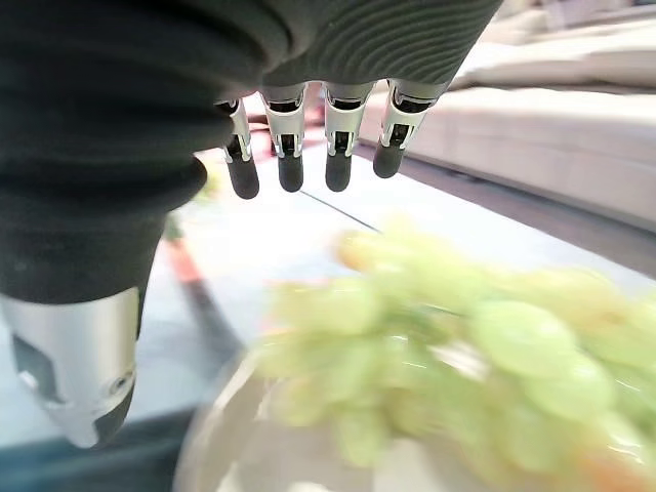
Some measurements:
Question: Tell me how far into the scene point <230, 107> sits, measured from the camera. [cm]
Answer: Approximately 8.7cm

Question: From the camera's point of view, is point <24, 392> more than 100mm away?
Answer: Yes

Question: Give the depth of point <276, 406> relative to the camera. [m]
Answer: Approximately 0.099m

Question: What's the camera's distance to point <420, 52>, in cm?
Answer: Approximately 8.5cm

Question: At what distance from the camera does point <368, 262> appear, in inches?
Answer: Approximately 3.6in

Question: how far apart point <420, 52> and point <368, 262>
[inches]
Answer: Approximately 2.2in

